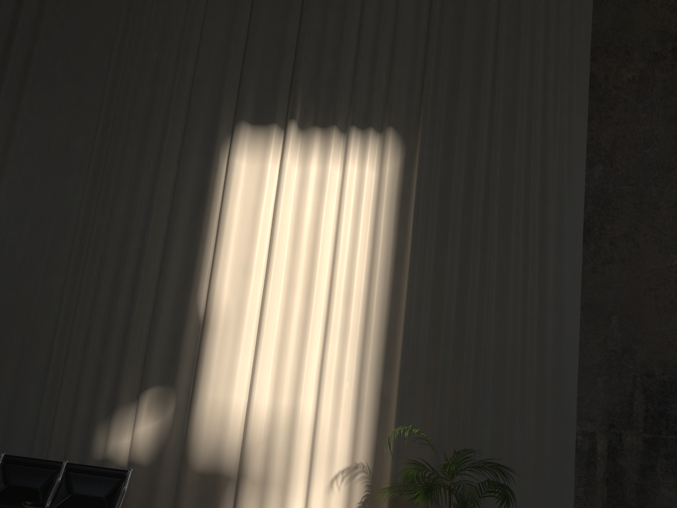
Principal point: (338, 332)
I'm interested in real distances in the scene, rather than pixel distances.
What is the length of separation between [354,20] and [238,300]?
3.30m

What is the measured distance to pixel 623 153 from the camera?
18.9 ft

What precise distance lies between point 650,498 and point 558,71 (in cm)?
417

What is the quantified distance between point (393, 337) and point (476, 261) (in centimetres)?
107

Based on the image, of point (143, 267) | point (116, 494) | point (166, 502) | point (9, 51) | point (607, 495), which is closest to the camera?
point (116, 494)

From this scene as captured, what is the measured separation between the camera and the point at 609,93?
589 centimetres

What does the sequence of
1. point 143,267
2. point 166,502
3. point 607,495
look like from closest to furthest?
point 607,495 < point 166,502 < point 143,267

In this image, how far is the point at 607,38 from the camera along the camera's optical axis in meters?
6.00

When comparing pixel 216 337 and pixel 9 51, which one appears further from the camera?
pixel 9 51

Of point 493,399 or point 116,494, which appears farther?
point 493,399

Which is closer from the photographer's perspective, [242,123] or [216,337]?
[216,337]

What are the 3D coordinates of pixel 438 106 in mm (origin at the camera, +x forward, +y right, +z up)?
(5926, 1022, 2308)

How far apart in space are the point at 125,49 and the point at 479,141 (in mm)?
4129

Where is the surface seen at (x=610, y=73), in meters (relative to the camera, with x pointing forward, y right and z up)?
(5.93, 2.78, 2.65)

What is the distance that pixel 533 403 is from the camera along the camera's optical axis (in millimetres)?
5287

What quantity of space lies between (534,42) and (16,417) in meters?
6.48

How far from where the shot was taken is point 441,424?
5.33 meters

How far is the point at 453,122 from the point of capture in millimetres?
5869

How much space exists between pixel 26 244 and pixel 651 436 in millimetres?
6535

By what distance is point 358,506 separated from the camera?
527cm

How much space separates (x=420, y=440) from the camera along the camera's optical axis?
536cm

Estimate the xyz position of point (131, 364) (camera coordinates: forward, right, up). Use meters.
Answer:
(5.84, -2.08, -0.32)

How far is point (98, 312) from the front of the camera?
5.98 m
